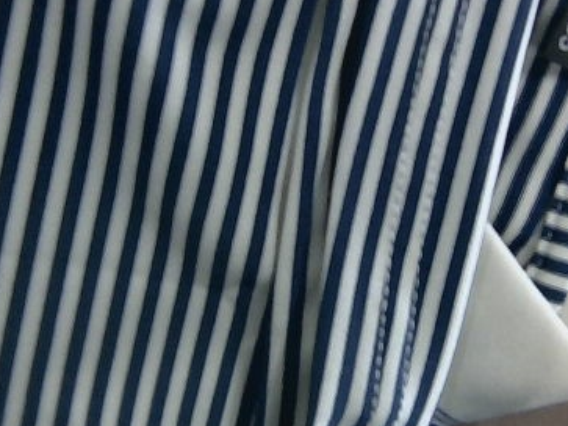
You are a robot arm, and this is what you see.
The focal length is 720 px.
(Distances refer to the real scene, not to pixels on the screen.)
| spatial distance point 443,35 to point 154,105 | 6 centimeters |
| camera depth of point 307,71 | 14 centimeters |
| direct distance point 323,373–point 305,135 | 5 centimeters |
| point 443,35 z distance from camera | 14 centimeters |
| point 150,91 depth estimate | 14 centimeters |
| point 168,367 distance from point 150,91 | 6 centimeters |
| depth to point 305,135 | 14 centimeters |
